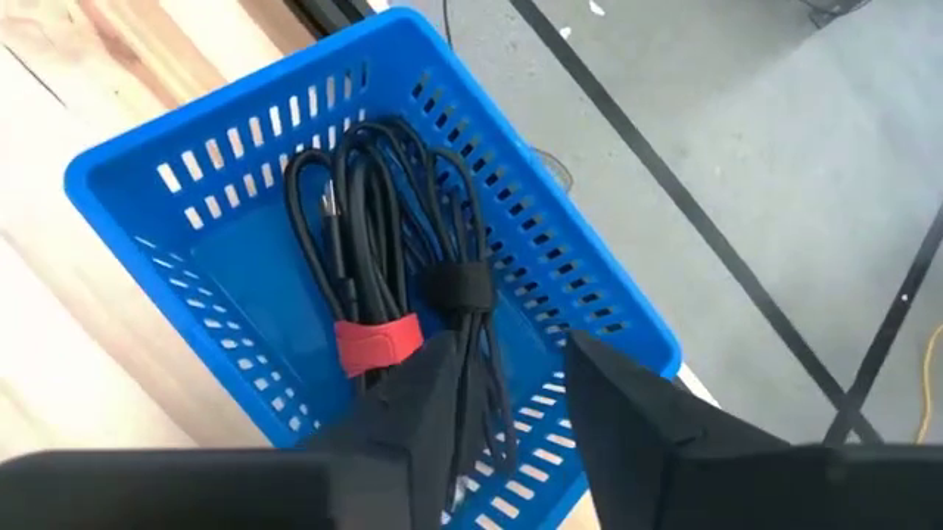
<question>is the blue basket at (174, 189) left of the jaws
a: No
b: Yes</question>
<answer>b</answer>
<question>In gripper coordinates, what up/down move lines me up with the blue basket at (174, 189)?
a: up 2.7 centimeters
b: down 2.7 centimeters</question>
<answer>a</answer>
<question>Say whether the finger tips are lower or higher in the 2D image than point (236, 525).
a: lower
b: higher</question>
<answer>b</answer>
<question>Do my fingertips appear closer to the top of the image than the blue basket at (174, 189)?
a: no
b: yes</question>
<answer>a</answer>
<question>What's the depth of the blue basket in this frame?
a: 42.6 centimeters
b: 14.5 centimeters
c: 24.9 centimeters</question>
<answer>b</answer>
